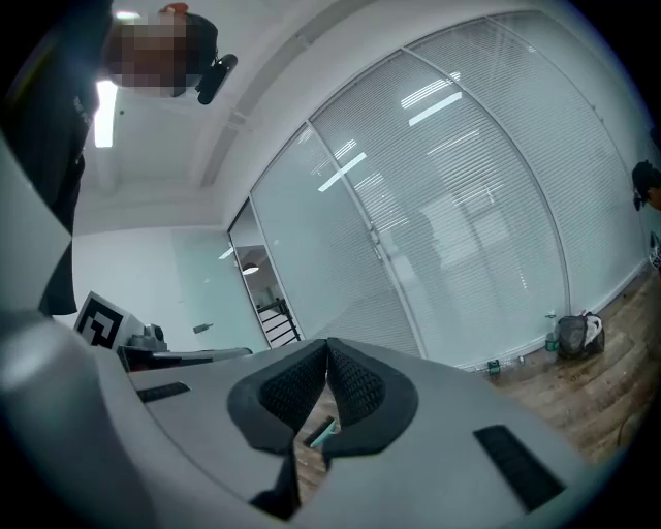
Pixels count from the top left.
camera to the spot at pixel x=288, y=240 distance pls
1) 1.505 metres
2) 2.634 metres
1
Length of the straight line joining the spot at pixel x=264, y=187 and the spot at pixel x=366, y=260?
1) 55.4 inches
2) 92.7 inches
1
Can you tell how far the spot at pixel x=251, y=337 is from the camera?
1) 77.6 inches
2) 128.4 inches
1
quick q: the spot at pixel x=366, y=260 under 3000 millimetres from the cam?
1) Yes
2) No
1
